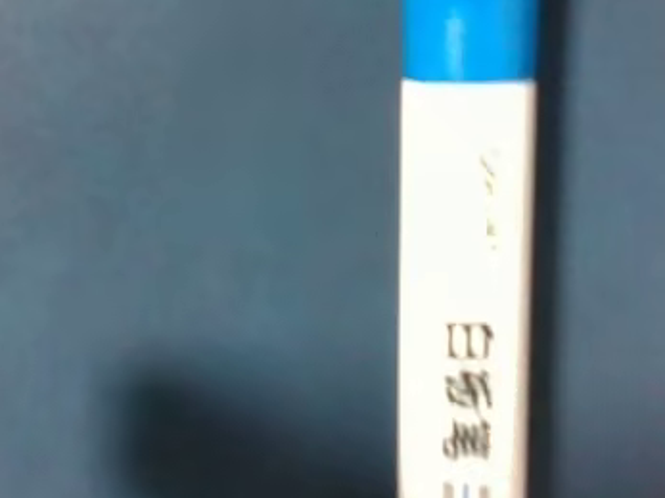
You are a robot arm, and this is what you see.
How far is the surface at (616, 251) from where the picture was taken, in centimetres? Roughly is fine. 15 cm
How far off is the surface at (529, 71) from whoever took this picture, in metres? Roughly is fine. 0.13 m
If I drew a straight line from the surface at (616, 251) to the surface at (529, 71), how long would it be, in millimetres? 33 mm
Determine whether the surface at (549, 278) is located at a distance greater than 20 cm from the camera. no
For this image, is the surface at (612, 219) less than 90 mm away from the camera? no
